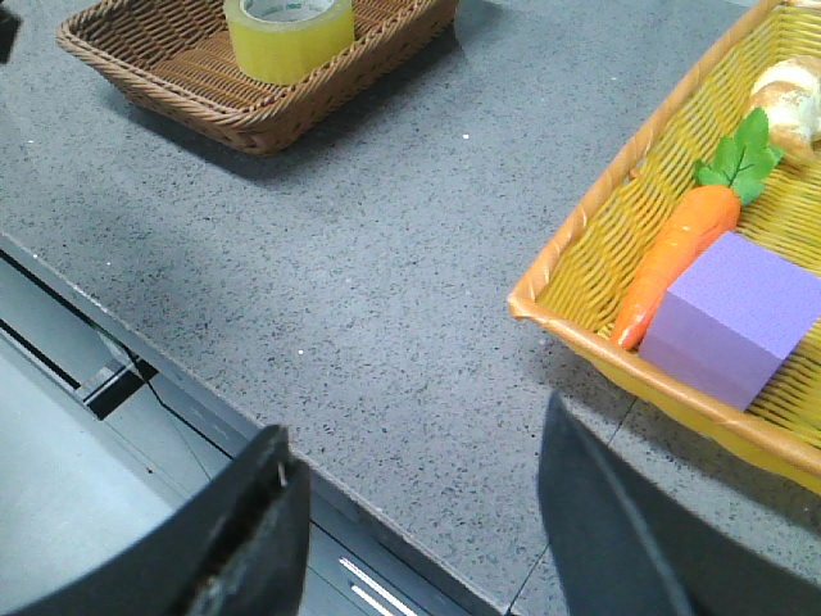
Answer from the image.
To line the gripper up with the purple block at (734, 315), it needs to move 0.15m right.
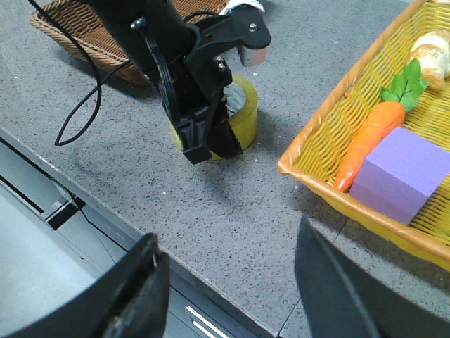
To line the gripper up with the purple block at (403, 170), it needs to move 0.15m right.
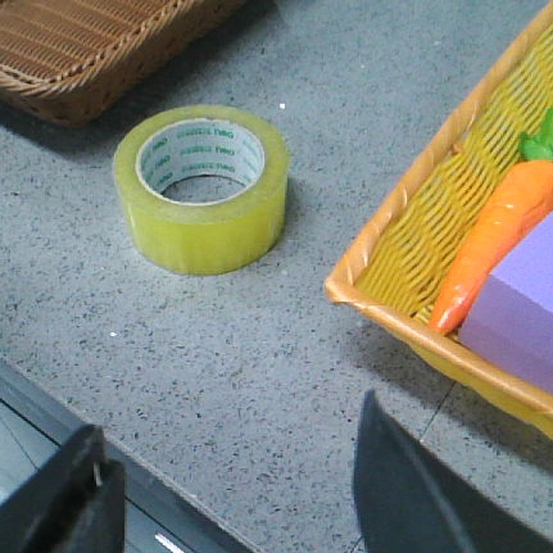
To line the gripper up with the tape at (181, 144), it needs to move 0.03m left.
